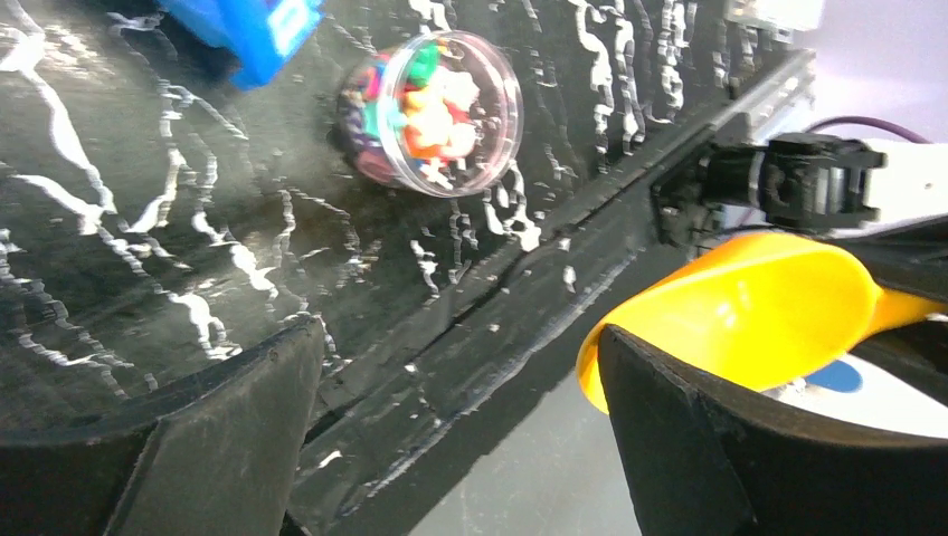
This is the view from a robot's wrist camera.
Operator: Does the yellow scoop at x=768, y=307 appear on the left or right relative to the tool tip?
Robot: I'd say right.
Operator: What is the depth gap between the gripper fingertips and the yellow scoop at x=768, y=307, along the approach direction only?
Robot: 2.7 cm forward.
